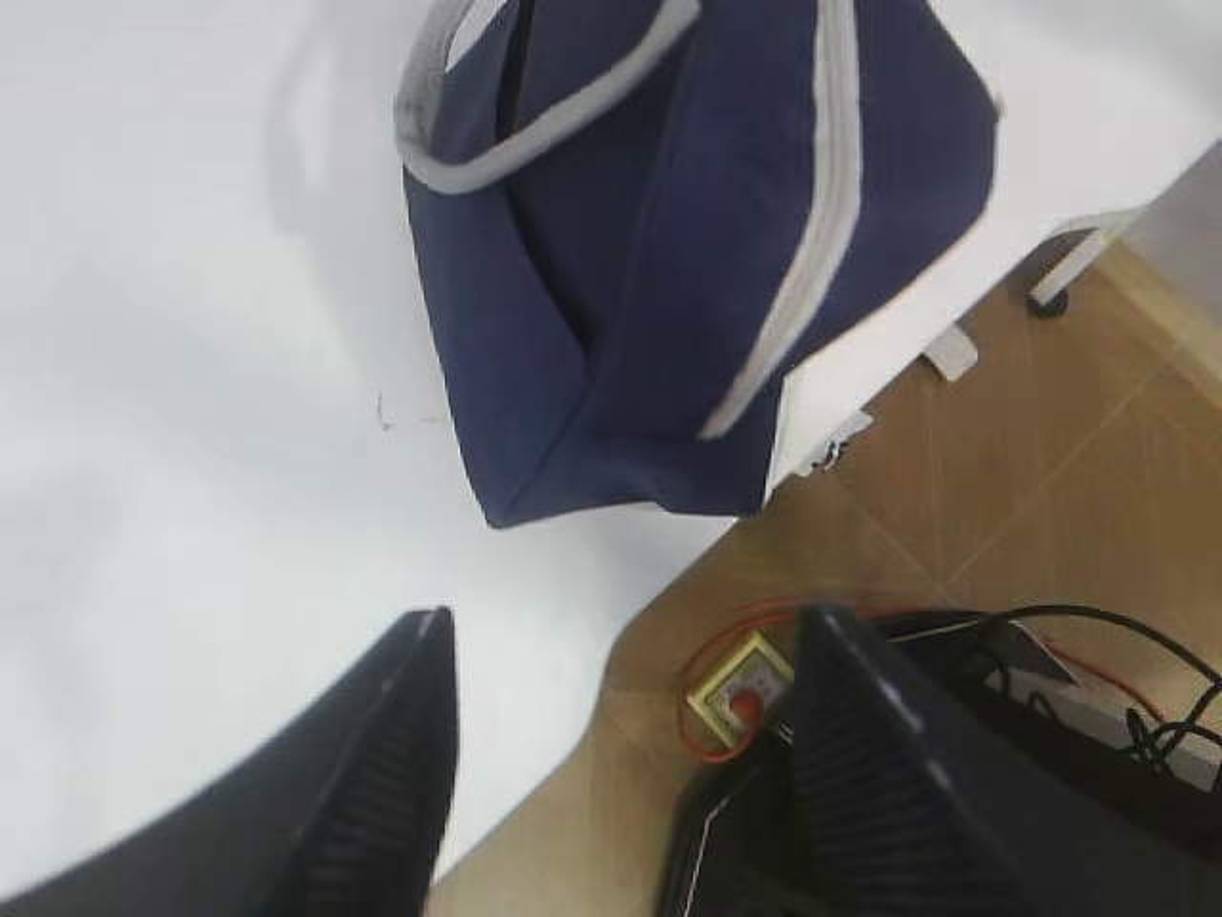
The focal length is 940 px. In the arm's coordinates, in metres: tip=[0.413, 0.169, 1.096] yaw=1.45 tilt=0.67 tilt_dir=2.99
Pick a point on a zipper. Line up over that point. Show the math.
Zipper: pixel (825, 239)
Spot straight below the gripper: (597, 707)
Gap right in the image ≈ 0.066 m
Gap up in the image ≈ 0.137 m
Image right, in the arm's axes = (cos(yaw), sin(yaw)) = (cos(1.45), sin(1.45)) = (0.121, 0.993)
Image up, in the arm's axes = (-sin(yaw), cos(yaw)) = (-0.993, 0.121)
Move = gap right × image right + gap up × image up = 0.066 × (0.121, 0.993) + 0.137 × (-0.993, 0.121) = (-0.128, 0.082) m
New position = tip + move = (0.413, 0.169) + (-0.128, 0.082) = (0.285, 0.251) m
Length of the move = √((-0.128)² + 0.082²) = 0.152 m
Already lined up (within 0.02 m)? 0.152 ≥ 0.02, so no
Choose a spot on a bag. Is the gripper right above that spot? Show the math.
Bag: pixel (690, 249)
Spot straight below the gripper: (597, 707)
Gap right in the image ≈ 0.024 m
Gap up in the image ≈ 0.133 m
Image right, in the arm's axes = (cos(yaw), sin(yaw)) = (cos(1.45), sin(1.45)) = (0.121, 0.993)
Image up, in the arm's axes = (-sin(yaw), cos(yaw)) = (-0.993, 0.121)
Move = gap right × image right + gap up × image up = 0.024 × (0.121, 0.993) + 0.133 × (-0.993, 0.121) = (-0.129, 0.040) m
New position = tip + move = (0.413, 0.169) + (-0.129, 0.040) = (0.284, 0.209) m
Length of the move = √((-0.129)² + 0.040²) = 0.135 m
Lined up (within 0.02 m)? 0.135 ≥ 0.02, so no
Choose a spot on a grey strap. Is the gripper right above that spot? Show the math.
Grey strap: pixel (417, 100)
Spot straight below the gripper: (597, 707)
Gap right in the image ≈ -0.081 m
Gap up in the image ≈ 0.241 m
Image right, in the arm's axes = (cos(yaw), sin(yaw)) = (cos(1.45), sin(1.45)) = (0.121, 0.993)
Image up, in the arm's axes = (-sin(yaw), cos(yaw)) = (-0.993, 0.121)
Move = gap right × image right + gap up × image up = -0.081 × (0.121, 0.993) + 0.241 × (-0.993, 0.121) = (-0.249, -0.051) m
New position = tip + move = (0.413, 0.169) + (-0.249, -0.051) = (0.164, 0.118) m
Length of the move = √((-0.249)² + (-0.051)²) = 0.254 m
Lined up (within 0.02 m)? 0.254 ≥ 0.02, so no
